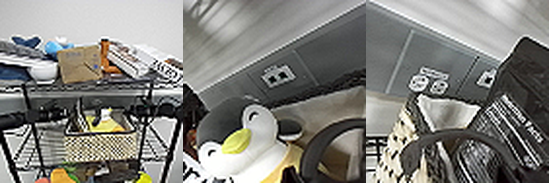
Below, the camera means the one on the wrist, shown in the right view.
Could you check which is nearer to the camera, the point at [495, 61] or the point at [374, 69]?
The point at [374, 69]

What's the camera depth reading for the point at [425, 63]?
About 30 centimetres

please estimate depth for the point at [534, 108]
About 16 centimetres

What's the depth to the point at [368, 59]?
About 27 centimetres

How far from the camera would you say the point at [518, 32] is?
About 39 centimetres

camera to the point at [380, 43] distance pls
About 26 centimetres

